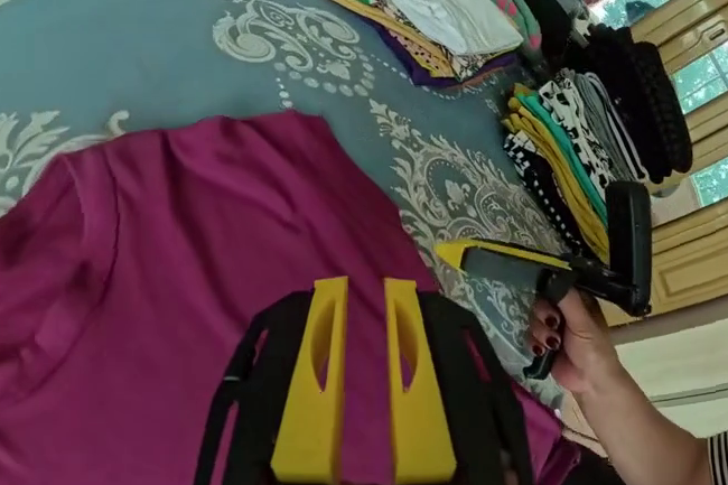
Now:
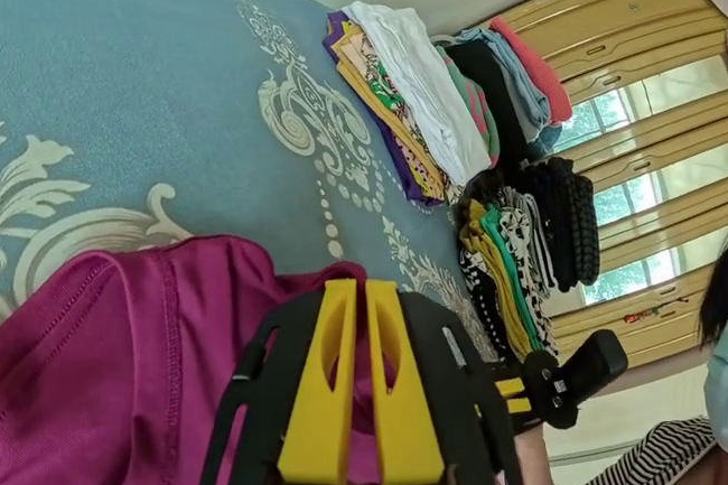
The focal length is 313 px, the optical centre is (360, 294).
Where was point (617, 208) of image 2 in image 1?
[712, 84]
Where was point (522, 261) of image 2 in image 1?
[575, 132]
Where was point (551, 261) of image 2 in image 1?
[635, 147]
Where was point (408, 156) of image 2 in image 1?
[405, 43]
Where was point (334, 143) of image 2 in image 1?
[303, 48]
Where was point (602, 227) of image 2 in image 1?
[700, 107]
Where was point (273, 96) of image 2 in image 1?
[229, 27]
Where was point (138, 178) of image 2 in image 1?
[102, 113]
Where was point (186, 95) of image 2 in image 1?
[141, 52]
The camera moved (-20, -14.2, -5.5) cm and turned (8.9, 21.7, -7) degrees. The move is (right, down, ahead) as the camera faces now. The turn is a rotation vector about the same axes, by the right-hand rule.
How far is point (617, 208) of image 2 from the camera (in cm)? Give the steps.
In image 1: (712, 84)
Lens distortion: too large to triangulate
Depth by eye ≈ 162.0 cm
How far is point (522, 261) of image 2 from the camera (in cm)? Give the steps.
In image 1: (575, 132)
Lens distortion: too large to triangulate
Depth by eye ≈ 91.6 cm
